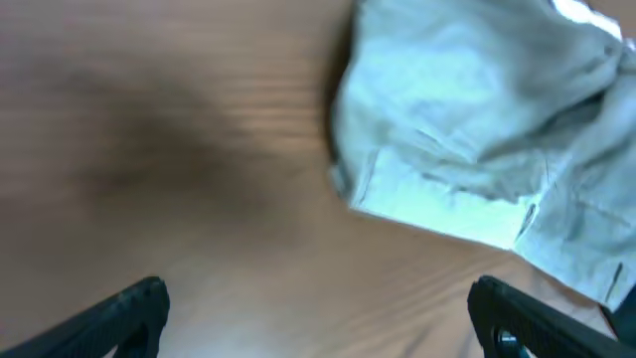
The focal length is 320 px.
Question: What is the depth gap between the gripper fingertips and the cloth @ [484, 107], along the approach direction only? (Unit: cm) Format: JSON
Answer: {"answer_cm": 28.8}

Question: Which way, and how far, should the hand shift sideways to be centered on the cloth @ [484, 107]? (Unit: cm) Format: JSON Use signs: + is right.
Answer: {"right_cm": 18.4}

